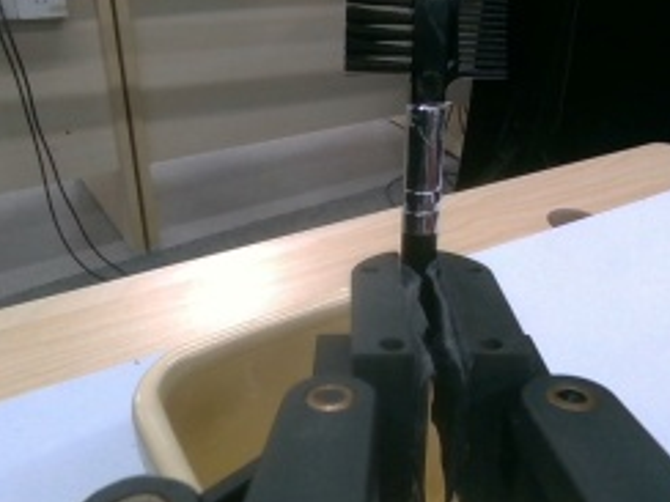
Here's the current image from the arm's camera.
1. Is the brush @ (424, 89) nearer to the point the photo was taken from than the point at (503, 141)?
Yes.
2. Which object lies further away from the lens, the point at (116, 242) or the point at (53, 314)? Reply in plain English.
Checking the point at (116, 242) against the point at (53, 314), the farther from the camera turns out to be the point at (116, 242).
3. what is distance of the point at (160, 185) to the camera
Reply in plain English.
The camera's distance to the point at (160, 185) comes out to 156.7 centimeters.
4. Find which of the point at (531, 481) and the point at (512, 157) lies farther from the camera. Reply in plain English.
Of the point at (531, 481) and the point at (512, 157), the more distant from the viewpoint is the point at (512, 157).
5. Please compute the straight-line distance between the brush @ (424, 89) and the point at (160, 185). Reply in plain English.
The point at (160, 185) lies at a distance from the brush @ (424, 89) of about 154.8 centimeters.
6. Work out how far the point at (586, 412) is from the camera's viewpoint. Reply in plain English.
The estimated depth of the point at (586, 412) from the camera is 6.8 centimeters.
